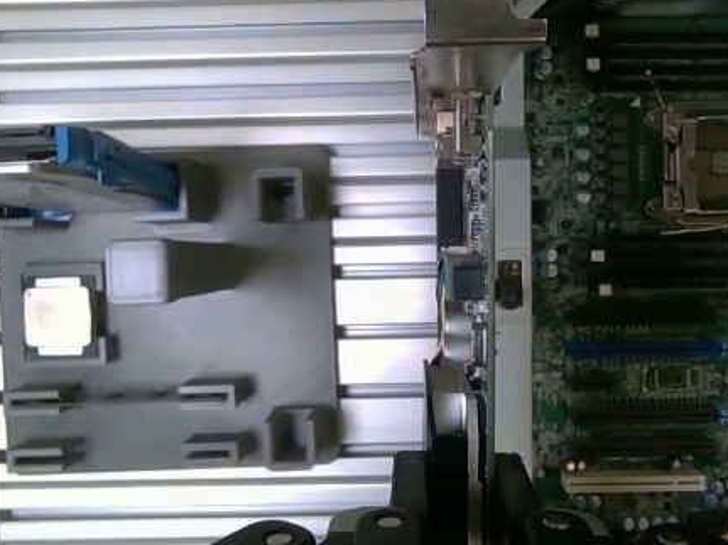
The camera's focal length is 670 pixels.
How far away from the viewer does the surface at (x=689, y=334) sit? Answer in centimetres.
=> Looks like 40.0 cm.
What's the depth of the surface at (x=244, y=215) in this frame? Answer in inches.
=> Estimated at 17.1 in.
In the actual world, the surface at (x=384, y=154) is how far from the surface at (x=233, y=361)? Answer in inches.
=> Straight line: 6.5 in.
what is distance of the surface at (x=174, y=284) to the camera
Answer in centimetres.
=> Estimated at 31.3 cm.
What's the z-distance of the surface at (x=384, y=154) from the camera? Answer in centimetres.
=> It's about 43.3 cm away.
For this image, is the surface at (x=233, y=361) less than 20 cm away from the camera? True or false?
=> false
